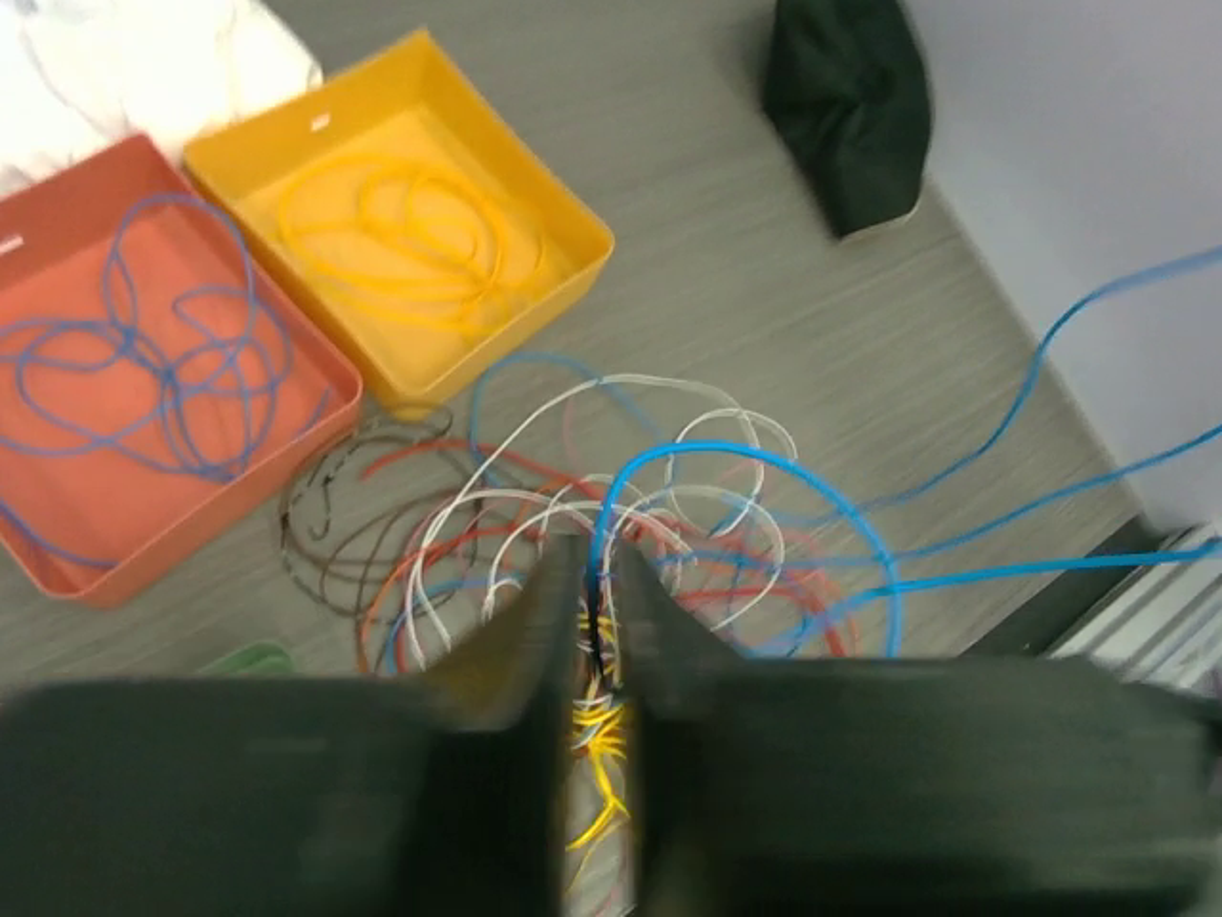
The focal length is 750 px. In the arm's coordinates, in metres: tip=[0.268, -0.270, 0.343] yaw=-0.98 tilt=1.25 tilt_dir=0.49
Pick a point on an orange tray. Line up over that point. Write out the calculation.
Orange tray: pixel (134, 516)
Spot straight below the gripper: (435, 679)
Gap right in the image ≈ -0.173 m
Gap up in the image ≈ 0.083 m
Image right, in the arm's axes = (cos(yaw), sin(yaw)) = (cos(-0.98), sin(-0.98)) = (0.557, -0.830)
Image up, in the arm's axes = (-sin(yaw), cos(yaw)) = (0.830, 0.557)
Move = gap right × image right + gap up × image up = -0.173 × (0.557, -0.830) + 0.083 × (0.830, 0.557) = (-0.027, 0.190) m
Goal = tip + move = (0.268, -0.270) + (-0.027, 0.190) = (0.241, -0.080) m
Distance to move = √((-0.027)² + 0.190²) = 0.192 m
Lined up before moving (within 0.02 m)? 0.192 ≥ 0.02, so no
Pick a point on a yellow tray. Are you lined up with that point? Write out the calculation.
Yellow tray: pixel (482, 249)
Spot straight below the gripper: (435, 679)
Gap right in the image ≈ 0.009 m
Gap up in the image ≈ 0.295 m
Image right, in the arm's axes = (cos(yaw), sin(yaw)) = (cos(-0.98), sin(-0.98)) = (0.557, -0.830)
Image up, in the arm's axes = (-sin(yaw), cos(yaw)) = (0.830, 0.557)
Move = gap right × image right + gap up × image up = 0.009 × (0.557, -0.830) + 0.295 × (0.830, 0.557) = (0.250, 0.157) m
Goal = tip + move = (0.268, -0.270) + (0.250, 0.157) = (0.518, -0.113) m
Distance to move = √(0.250² + 0.157²) = 0.295 m
Lined up (within 0.02 m)? 0.295 ≥ 0.02, so no
